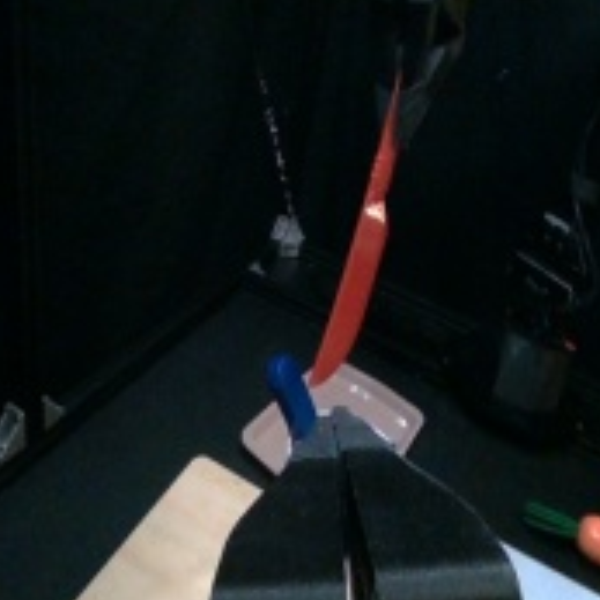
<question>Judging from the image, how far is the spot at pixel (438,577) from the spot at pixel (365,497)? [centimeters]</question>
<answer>2.7</answer>
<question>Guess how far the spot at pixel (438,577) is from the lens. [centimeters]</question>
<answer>7.8</answer>
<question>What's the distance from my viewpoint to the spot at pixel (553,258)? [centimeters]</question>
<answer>62.3</answer>
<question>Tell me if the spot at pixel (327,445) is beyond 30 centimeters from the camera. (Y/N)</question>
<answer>N</answer>
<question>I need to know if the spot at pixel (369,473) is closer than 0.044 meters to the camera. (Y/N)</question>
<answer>N</answer>
